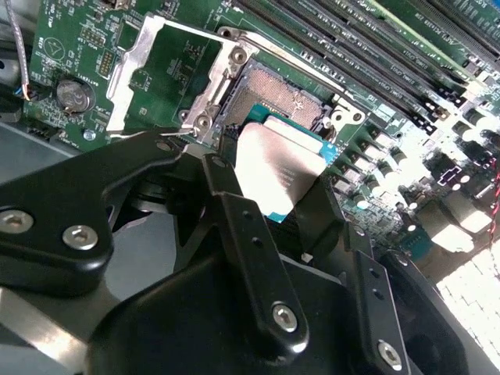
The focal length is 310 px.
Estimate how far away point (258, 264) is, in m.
0.072
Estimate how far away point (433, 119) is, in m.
0.181
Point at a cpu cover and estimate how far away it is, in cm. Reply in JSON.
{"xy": [149, 70], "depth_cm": 18.5}
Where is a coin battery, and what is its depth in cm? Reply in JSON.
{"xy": [71, 94], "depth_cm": 18.9}
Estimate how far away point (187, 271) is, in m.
0.071
